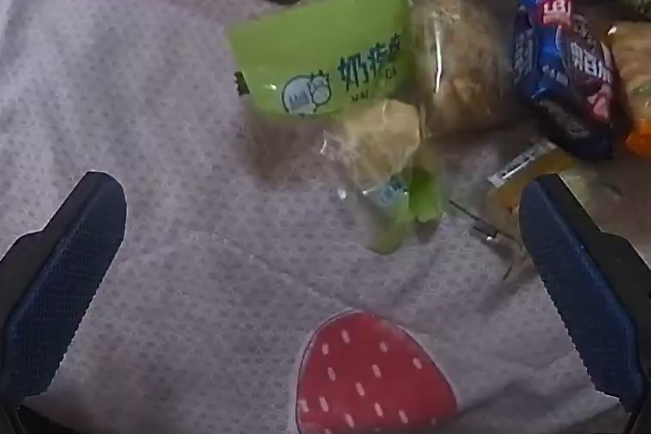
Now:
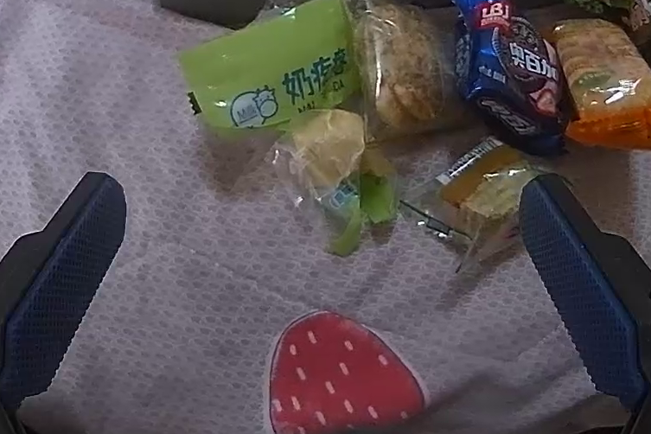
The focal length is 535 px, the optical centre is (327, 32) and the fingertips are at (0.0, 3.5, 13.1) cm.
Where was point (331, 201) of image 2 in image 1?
[379, 196]
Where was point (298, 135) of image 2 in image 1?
[350, 125]
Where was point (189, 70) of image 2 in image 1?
[238, 48]
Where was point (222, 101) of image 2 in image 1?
[274, 84]
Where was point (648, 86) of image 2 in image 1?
out of view
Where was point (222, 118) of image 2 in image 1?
[273, 102]
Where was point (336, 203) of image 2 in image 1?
[384, 199]
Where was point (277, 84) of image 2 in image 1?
[332, 69]
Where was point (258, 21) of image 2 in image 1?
out of view
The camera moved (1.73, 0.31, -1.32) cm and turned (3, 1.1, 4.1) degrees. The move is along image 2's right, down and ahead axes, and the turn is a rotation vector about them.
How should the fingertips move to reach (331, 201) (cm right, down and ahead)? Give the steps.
In image 1: (379, 196)
Lens distortion: small
With the camera's turn undone = (379, 196) rotated by (-3, -1.1, -4.1) degrees = (382, 223)
Disparity in x = 382 - 331 = 51 px
Pixels from centre = 382 - 327 = 55 px
Depth = (focal length × move right - pixels from centre × move ahead) / disparity = (535 × 1.73 - 55 × (-1.32)) / 51 = (925.55 - (-72.6)) / 51 = 998.15 / 51 = 19.6 cm
Right of the camera ≈ 0.2 cm
Down from the camera ≈ 6.4 cm
From the fingertips = (right, down, depth) - fingertips = (0.2, 6.4, 19.6) - (0.0, 3.5, 13.1) = (0.2, 2.9, 6.5) cm
Is that point where the fingertips would close? no
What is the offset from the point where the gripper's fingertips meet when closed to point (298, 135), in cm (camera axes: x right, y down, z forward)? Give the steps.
In image 1: (350, 125)
Lens distortion: small
With the camera's turn undone = (350, 125) rotated by (-3, -1.1, -4.1) degrees = (348, 153)
Disparity in x = 348 - 298 = 50 px
Pixels from centre = 348 - 327 = 21 px
Depth = (focal length × move right - pixels from centre × move ahead) / disparity = (535 × 1.73 - 21 × (-1.32)) / 50 = (925.55 - (-27.72)) / 50 = 953.27 / 50 = 19.1 cm
Right of the camera = (x - centre x) × depth / focal length = (298 - 327) × 19.1 / 535 = -1.0 cm
Down from the camera = (y - centre y) × depth / focal length = (135 - 32) × 19.1 / 535 = 3.7 cm
From the fingertips = (right, down, depth) - fingertips = (-1.0, 3.7, 19.1) - (0.0, 3.5, 13.1) = (-1.0, 0.2, 6.0) cm
Is that point where the fingertips would close? no
